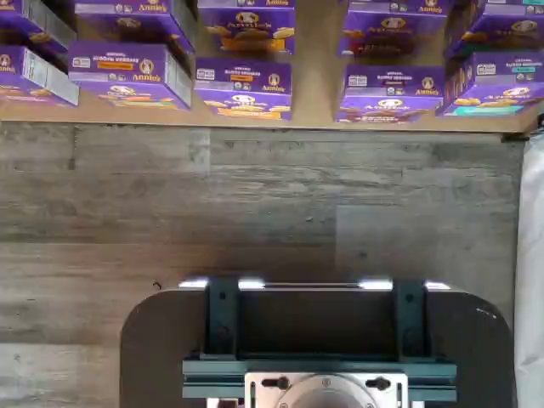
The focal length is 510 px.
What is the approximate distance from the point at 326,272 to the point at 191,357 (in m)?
0.432

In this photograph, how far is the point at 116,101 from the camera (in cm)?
86.3

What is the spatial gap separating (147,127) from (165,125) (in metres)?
0.037

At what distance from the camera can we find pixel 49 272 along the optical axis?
1017 millimetres

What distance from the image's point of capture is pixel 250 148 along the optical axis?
3.285 ft

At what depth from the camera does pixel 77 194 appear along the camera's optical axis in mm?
1013

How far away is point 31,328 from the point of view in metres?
1.019

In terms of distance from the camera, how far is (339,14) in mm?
920

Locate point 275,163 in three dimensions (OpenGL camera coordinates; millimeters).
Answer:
(-7, 97, -1000)

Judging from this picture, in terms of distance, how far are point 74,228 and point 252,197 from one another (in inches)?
13.99

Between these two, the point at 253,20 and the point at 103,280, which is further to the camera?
the point at 103,280

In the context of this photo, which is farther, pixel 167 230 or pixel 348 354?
pixel 167 230

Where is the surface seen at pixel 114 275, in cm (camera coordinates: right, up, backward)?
(-32.5, -12.3, -101.3)

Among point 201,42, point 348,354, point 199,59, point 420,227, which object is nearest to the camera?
point 348,354

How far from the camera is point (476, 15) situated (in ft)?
2.509

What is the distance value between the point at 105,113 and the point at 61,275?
1.094ft

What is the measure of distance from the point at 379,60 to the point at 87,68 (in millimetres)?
490

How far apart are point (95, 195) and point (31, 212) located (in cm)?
13.0

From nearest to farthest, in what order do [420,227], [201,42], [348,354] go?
[348,354]
[201,42]
[420,227]

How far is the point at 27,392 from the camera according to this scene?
3.345 feet

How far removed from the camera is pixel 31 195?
101.7 cm

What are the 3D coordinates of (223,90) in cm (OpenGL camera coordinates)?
(-7.9, 17.5, -73.1)

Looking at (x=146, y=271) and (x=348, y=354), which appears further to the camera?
(x=146, y=271)
